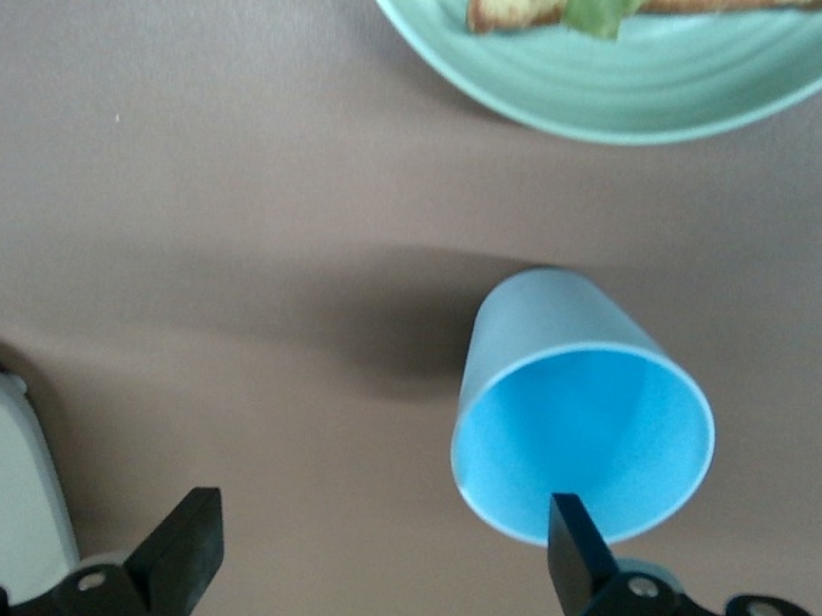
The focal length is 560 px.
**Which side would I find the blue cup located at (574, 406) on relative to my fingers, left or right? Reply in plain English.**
In this image, the blue cup located at (574, 406) sits on the gripper's right.

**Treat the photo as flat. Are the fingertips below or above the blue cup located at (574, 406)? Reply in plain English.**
In the photo, the fingertips are below the blue cup located at (574, 406).

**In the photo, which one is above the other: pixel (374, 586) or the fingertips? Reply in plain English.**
In the photo, the fingertips are above pixel (374, 586).

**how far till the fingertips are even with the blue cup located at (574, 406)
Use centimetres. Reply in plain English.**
For the fingertips to be even with the blue cup located at (574, 406), the arm must advance 6.8 centimetres.

